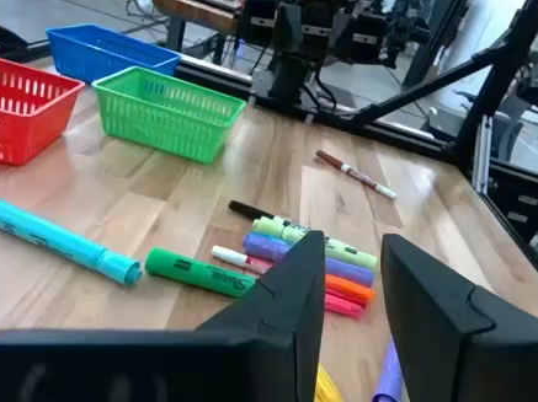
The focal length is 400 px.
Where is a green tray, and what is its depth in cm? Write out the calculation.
Position in the image: (161, 112)
Edges: (96, 92), (228, 132)
Size in the image = √((228 − 96)² + (132 − 92)²) = 138 px
Actual size ≈ 14.7 cm
Depth = focal length × actual size ÷ size in the image = 400 × 14.7 ÷ 138 = 42.6 cm
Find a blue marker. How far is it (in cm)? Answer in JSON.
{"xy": [5, 216], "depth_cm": 28.8}
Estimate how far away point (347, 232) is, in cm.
45.1
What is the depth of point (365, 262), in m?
0.39
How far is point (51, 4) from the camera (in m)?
3.11
